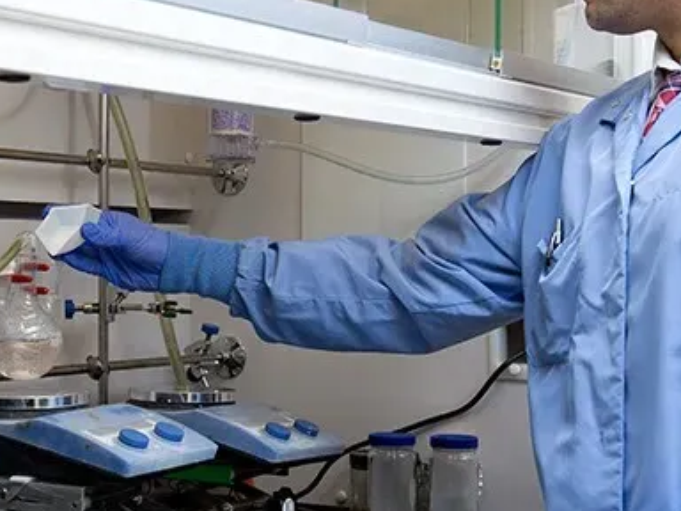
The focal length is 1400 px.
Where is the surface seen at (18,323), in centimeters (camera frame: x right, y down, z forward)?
(-48, 10, 203)

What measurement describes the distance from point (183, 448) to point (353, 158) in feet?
2.69

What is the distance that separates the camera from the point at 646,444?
4.51 ft

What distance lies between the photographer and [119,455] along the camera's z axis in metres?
1.56

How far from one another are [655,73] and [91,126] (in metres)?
1.06

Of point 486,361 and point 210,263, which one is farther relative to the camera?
point 486,361

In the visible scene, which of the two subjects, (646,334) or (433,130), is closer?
(646,334)

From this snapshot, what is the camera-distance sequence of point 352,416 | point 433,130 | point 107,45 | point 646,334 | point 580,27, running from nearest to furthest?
point 107,45 < point 646,334 < point 433,130 < point 580,27 < point 352,416

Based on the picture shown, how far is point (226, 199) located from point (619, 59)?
2.49 ft

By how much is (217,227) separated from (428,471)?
0.63m

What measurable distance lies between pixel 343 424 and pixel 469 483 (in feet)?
1.14

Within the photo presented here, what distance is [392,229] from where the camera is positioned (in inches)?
91.8

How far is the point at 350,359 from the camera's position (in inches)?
93.6

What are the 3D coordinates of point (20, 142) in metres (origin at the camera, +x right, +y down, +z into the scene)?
(-0.51, -0.18, 2.19)

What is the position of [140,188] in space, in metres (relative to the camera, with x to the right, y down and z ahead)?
(-0.32, -0.11, 2.20)

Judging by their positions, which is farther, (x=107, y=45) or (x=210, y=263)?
(x=210, y=263)

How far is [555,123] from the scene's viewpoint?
184 cm

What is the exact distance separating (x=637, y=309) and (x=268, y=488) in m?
1.12

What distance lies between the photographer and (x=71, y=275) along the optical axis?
2.28 metres

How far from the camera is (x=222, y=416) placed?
1.86 metres

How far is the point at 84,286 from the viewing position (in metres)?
2.29

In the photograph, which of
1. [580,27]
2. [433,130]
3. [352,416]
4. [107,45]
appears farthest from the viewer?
[352,416]

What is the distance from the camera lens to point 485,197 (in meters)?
1.72
